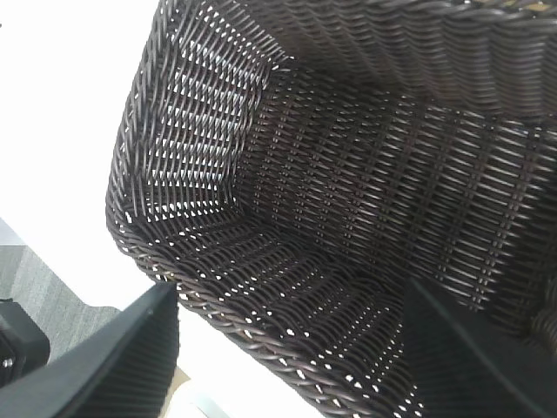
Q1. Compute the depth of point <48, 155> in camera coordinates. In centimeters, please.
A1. I'd estimate 50.6 cm.

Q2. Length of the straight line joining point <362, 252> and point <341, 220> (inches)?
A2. Somewhere around 1.1 in.

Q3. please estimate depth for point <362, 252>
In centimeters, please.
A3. The depth is 30.9 cm.

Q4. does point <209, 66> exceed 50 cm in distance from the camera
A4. No

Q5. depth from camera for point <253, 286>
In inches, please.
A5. About 10.3 in from the camera.

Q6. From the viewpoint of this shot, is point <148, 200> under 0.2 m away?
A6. No

